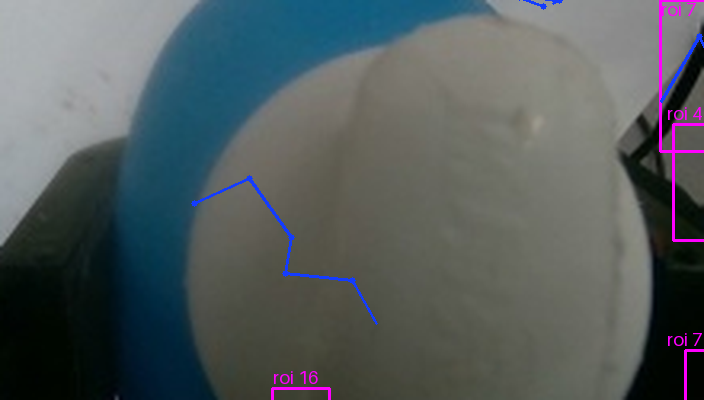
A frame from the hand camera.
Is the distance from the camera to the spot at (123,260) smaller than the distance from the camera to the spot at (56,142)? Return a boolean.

True

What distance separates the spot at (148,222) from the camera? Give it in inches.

About 3.0 inches

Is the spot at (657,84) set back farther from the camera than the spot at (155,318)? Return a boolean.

True

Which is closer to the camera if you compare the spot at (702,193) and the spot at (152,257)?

The spot at (152,257)

